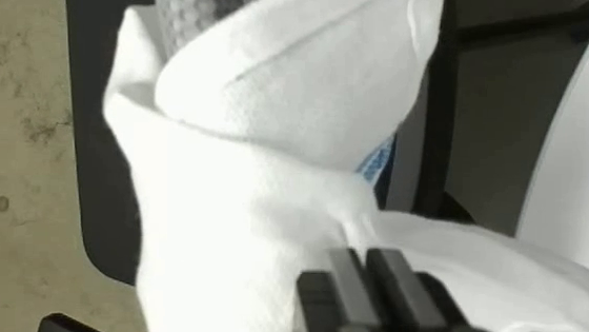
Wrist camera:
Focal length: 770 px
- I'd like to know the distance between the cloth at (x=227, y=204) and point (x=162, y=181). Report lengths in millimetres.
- 17mm
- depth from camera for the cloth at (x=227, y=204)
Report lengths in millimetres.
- 178mm
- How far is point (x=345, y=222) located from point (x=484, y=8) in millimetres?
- 1034mm
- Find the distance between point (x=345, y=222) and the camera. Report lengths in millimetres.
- 188mm
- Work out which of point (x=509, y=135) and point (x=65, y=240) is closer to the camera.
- point (x=509, y=135)
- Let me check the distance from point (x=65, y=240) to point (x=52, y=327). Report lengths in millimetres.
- 678mm
